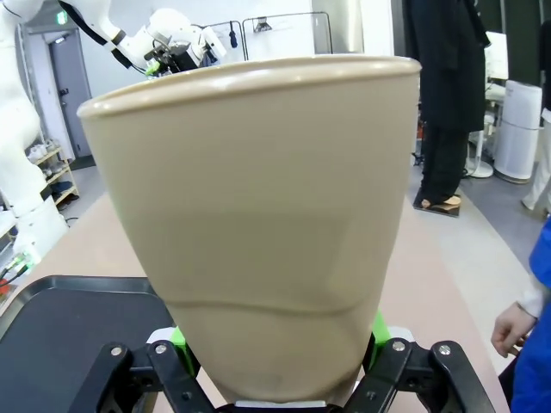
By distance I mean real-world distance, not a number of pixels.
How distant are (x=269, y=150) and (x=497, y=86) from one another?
3313mm

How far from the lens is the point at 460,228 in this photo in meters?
1.745

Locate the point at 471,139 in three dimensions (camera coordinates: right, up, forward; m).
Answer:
(1.755, 0.690, 2.453)

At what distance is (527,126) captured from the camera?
1.891 metres

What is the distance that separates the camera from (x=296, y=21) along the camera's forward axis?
315.6 centimetres

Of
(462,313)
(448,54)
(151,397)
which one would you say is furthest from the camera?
(448,54)

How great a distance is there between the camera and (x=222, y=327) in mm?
78

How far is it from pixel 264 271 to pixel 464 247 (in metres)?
1.852

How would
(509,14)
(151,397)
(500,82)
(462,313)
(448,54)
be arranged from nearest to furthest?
(151,397)
(462,313)
(448,54)
(500,82)
(509,14)

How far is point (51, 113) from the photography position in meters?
3.561

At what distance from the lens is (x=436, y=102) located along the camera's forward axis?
1.608 meters

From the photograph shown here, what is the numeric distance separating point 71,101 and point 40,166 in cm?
170.7

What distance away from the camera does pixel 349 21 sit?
124.00 inches

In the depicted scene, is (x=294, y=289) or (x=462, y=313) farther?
(x=462, y=313)

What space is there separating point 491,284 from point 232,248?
5.483 ft

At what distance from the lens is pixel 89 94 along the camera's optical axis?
3494mm

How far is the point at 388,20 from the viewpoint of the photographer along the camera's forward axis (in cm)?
312.5

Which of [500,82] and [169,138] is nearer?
[169,138]

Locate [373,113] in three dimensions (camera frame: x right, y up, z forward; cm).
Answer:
(1.7, 1.8, 5.3)

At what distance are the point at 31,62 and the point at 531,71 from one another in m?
6.132

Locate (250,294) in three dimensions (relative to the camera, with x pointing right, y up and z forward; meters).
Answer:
(-0.007, -0.018, 0.070)

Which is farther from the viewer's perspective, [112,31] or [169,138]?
[112,31]

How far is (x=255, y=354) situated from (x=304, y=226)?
4.5 centimetres
